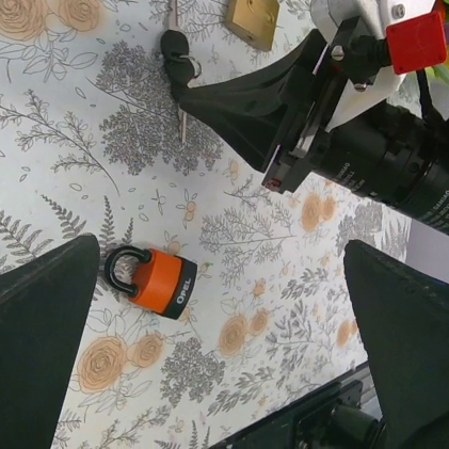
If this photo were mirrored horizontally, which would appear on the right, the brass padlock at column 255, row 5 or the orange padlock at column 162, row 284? The orange padlock.
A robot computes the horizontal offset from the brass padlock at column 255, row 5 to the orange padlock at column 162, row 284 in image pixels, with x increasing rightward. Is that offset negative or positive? Negative.
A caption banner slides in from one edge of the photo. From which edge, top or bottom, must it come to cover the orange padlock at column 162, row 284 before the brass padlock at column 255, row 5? Bottom.
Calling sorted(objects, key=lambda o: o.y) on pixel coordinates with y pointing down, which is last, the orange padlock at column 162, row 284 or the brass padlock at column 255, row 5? The orange padlock.
